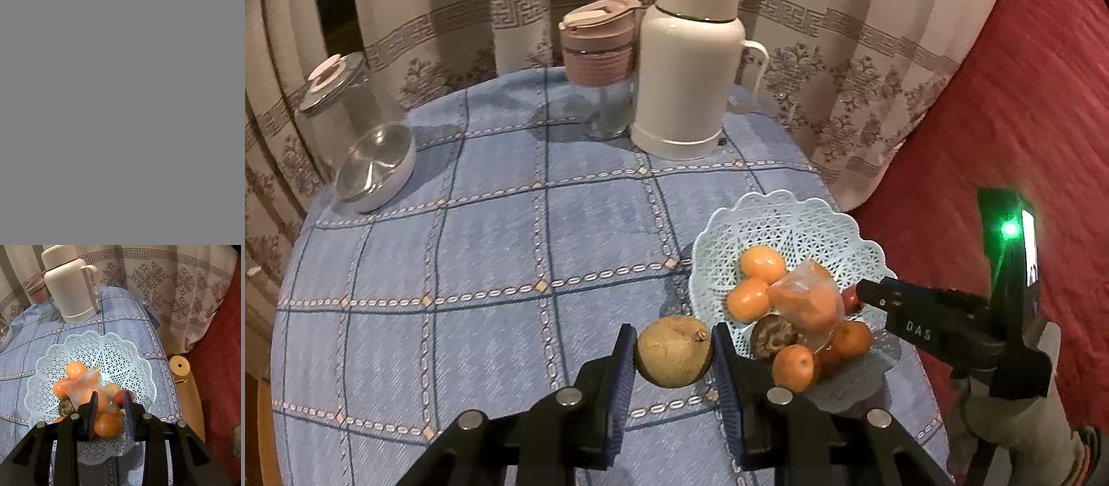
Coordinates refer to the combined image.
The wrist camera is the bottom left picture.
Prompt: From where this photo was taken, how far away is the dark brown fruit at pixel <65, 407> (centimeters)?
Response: 16.2 centimeters

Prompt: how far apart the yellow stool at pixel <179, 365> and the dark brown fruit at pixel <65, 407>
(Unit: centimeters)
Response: 92.3 centimeters

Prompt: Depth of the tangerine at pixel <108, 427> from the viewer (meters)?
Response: 0.130 meters

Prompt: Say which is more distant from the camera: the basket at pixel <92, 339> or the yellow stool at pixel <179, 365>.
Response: The yellow stool

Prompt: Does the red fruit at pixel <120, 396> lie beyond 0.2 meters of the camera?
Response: No

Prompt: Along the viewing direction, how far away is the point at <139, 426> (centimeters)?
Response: 7.5 centimeters

